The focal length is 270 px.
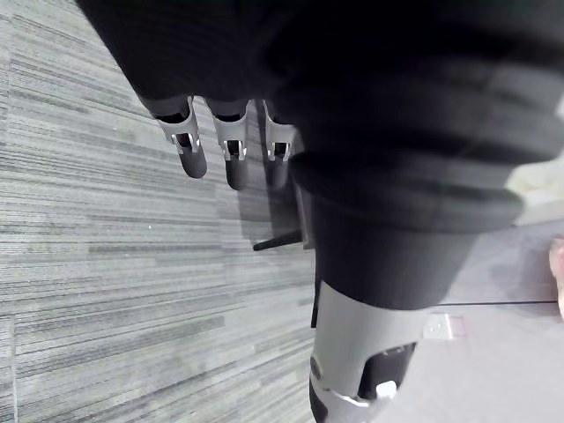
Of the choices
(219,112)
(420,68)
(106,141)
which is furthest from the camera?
(106,141)

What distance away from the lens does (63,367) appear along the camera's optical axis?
49.8cm

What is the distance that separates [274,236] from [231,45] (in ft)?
2.89

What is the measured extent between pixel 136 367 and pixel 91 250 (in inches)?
10.63

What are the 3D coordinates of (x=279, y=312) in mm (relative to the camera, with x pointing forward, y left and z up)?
(879, 30, -305)

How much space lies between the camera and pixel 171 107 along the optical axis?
110 mm

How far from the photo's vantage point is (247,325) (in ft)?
2.58

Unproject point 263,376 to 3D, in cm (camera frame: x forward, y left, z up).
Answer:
(78.7, 7.6, -46.2)

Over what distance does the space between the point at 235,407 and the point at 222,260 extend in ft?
1.28

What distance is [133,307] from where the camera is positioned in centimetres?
59.7

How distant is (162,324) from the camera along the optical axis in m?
0.63

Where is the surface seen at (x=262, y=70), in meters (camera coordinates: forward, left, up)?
(0.064, 0.006, 0.036)

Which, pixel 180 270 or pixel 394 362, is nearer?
pixel 394 362

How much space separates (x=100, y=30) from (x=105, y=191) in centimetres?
65.3

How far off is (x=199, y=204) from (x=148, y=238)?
0.17 m

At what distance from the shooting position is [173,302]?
0.66m

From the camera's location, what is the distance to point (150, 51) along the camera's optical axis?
0.07 metres

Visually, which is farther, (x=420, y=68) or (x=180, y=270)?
(x=180, y=270)

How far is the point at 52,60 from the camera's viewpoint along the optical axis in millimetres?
583

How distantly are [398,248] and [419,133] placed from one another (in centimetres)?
2.2

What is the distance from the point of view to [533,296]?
0.73 metres

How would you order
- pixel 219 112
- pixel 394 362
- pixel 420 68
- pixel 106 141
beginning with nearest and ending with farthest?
pixel 420 68
pixel 394 362
pixel 219 112
pixel 106 141

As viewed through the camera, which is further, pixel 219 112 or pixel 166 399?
pixel 166 399
